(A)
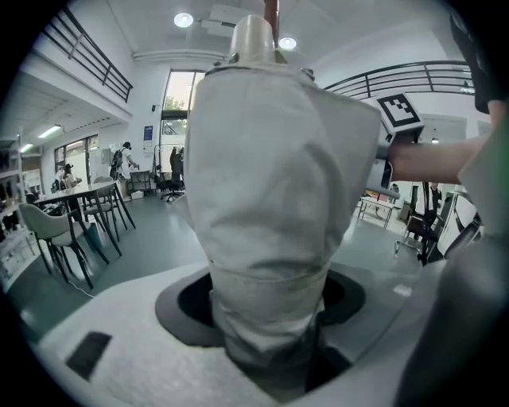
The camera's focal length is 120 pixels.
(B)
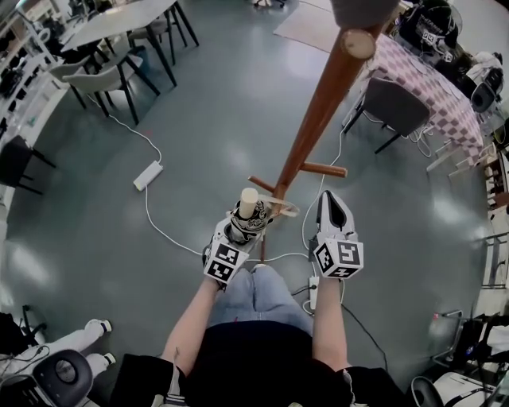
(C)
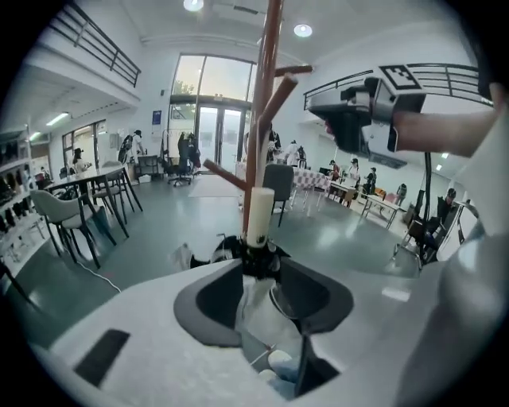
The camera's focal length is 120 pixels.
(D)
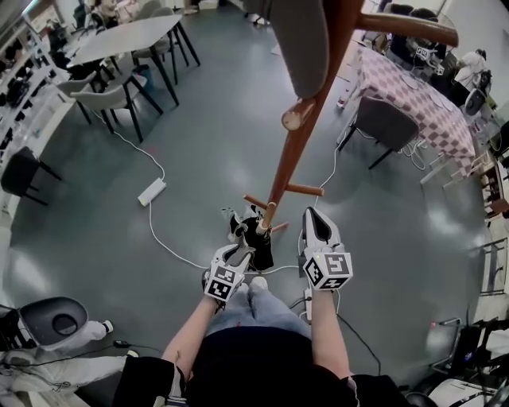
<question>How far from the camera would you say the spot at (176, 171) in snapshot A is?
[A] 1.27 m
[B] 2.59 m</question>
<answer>B</answer>
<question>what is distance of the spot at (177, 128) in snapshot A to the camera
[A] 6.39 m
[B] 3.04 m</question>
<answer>B</answer>
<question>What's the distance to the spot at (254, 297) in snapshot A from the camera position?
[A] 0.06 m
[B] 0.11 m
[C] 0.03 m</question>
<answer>A</answer>
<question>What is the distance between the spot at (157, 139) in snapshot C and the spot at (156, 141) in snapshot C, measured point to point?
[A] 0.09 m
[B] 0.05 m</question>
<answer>A</answer>
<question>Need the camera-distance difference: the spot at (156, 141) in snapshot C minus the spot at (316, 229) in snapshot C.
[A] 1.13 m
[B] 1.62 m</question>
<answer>A</answer>
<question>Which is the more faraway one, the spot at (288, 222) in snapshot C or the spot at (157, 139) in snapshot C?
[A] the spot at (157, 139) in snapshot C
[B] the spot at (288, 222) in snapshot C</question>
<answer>A</answer>
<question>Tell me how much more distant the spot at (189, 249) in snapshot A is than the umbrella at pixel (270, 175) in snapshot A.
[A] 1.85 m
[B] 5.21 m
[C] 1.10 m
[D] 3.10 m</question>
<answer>C</answer>
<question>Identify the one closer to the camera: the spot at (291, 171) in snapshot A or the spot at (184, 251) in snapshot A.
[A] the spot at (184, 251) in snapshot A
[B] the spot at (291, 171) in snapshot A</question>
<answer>B</answer>
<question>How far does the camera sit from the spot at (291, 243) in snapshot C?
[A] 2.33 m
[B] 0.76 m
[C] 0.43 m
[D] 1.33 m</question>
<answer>D</answer>
